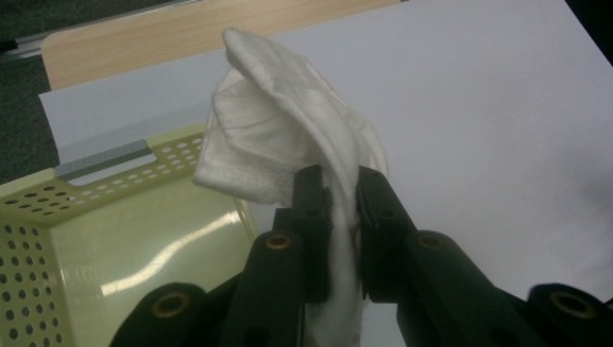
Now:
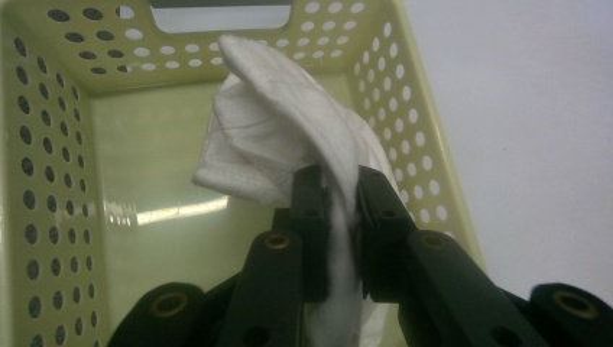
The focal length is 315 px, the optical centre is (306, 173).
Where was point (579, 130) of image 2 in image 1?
[418, 158]
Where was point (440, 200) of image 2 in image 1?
hidden
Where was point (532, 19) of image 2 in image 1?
[371, 78]
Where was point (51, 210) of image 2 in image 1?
[25, 315]
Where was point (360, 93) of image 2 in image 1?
hidden
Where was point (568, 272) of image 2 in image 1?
hidden
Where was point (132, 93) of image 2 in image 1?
[75, 217]
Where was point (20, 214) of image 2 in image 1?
[4, 326]
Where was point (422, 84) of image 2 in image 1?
hidden
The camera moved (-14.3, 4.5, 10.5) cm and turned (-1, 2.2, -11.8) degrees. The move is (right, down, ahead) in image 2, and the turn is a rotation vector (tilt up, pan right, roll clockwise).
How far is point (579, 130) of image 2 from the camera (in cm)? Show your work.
Match in image 1: (418, 158)
Lens distortion: small
Corrected for the turn = (418, 158) rotated by (1, -2.2, 11.8) degrees = (406, 174)
Shift in x = 406 − 579 = -173 px
Pixels from centre = 406 − 306 = 100 px
Depth = (focal length × move right − pixels from centre × move ahead) / shift = (315 × (-14.3) − 100 × 10.5) / (-173) = (-4504.5 − 1050) / (-173) = -5554.5 / (-173) = 32.1 cm
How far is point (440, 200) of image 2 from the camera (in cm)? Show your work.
Match in image 1: hidden, so can't triangulate
Depth ≈ 18.0 cm
